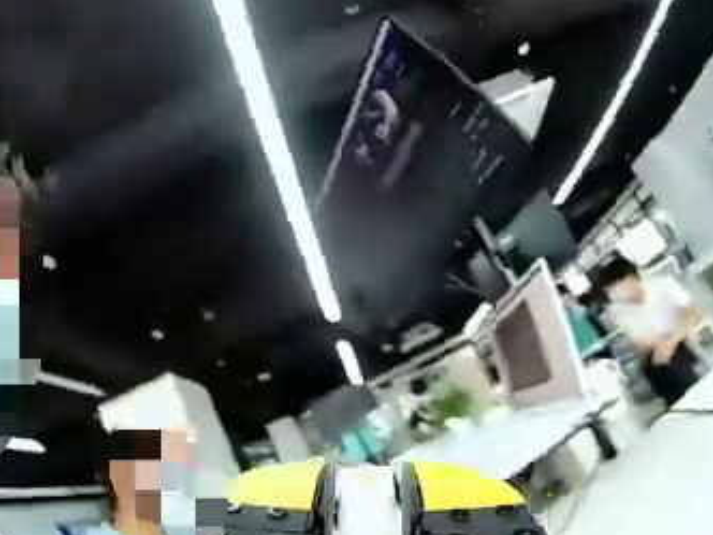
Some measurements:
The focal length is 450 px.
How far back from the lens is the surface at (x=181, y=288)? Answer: 13.8 ft
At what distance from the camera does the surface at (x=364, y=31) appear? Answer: 9.6 ft
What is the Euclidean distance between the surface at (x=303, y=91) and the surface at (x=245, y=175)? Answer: 2.6 ft
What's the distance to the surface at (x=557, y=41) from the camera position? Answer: 12.1 ft
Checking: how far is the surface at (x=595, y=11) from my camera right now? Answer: 11.4 ft
